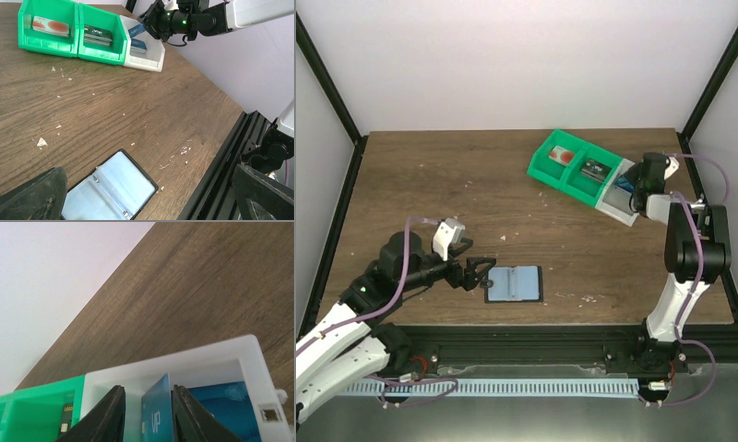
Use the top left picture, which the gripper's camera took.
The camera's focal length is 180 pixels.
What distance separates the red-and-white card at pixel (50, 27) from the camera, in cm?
49.2 cm.
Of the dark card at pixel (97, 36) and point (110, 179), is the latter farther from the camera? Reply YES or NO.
NO.
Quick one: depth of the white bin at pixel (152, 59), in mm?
580 mm.
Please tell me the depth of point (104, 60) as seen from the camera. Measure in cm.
47.9 cm.
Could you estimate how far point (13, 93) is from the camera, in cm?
34.2 cm.
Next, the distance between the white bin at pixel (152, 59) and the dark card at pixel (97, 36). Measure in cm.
17.9 cm.
